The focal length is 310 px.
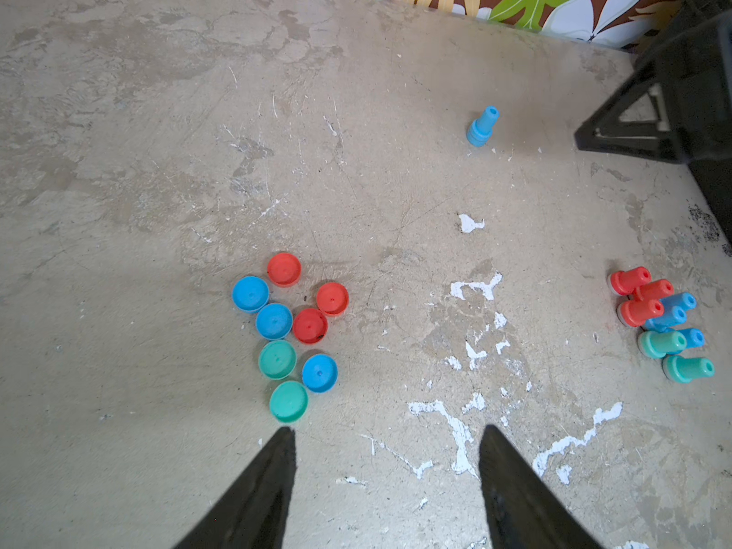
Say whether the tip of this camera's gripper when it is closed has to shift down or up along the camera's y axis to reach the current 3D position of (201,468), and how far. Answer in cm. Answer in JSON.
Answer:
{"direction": "down", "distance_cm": 6.7}

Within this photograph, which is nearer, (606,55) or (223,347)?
(223,347)

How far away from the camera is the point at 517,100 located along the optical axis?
40.2 centimetres

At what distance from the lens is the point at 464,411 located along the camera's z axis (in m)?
0.250

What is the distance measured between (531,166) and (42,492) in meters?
0.489

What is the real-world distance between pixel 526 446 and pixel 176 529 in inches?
9.98

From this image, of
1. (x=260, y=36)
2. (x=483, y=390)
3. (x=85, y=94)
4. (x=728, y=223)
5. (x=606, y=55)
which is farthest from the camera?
(x=606, y=55)

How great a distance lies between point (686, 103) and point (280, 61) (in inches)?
13.77

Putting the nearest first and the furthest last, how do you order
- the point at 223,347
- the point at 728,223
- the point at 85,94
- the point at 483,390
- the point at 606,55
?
the point at 223,347, the point at 483,390, the point at 85,94, the point at 728,223, the point at 606,55

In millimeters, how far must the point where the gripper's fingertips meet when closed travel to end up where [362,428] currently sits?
149

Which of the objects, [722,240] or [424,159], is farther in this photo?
[722,240]

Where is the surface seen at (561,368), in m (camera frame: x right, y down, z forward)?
(0.187, 0.084, 0.280)

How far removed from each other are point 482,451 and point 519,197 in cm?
32.0

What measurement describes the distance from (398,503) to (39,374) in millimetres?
245

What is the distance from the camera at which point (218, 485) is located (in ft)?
0.678

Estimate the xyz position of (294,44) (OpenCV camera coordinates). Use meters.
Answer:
(-0.078, -0.243, 0.351)

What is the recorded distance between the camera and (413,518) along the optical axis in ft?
0.719

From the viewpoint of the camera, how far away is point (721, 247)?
39.1 cm

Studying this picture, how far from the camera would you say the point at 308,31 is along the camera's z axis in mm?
363

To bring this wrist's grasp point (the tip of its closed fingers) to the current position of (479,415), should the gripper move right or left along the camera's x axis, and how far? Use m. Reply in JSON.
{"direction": "right", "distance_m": 0.087}

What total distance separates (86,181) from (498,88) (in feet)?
1.498

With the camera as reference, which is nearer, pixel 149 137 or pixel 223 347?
pixel 223 347

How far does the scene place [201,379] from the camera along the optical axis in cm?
22.5

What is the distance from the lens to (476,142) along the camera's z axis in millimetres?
351

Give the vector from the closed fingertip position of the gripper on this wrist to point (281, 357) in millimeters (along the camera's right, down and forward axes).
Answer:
(-70, 8, 138)

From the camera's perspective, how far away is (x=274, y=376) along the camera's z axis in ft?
0.753

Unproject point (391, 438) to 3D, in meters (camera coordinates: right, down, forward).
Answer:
(0.021, 0.116, 0.233)
